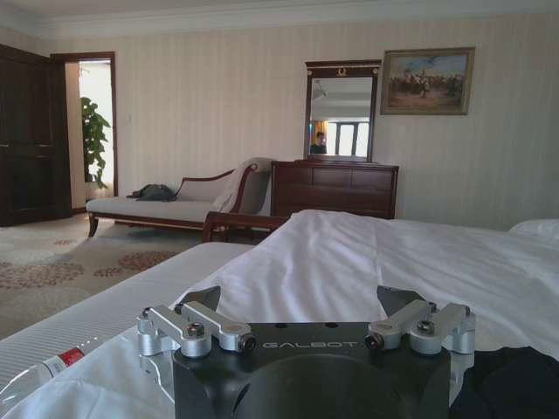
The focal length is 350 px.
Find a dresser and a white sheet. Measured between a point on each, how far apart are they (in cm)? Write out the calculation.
Dresser: pixel (355, 188), depth ~ 309.5 cm
White sheet: pixel (317, 271), depth ~ 80.9 cm
Difference across the image ~ 69.4 cm
Depth difference = 309.5 - 80.9 = 228.6 cm
Distance = sqrt(difference across the image**2 + depth difference**2) = sqrt(69.4**2 + 228.6**2) = 238.9 cm
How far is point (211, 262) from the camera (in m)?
1.440
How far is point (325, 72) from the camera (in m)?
3.396
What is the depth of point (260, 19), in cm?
355.0
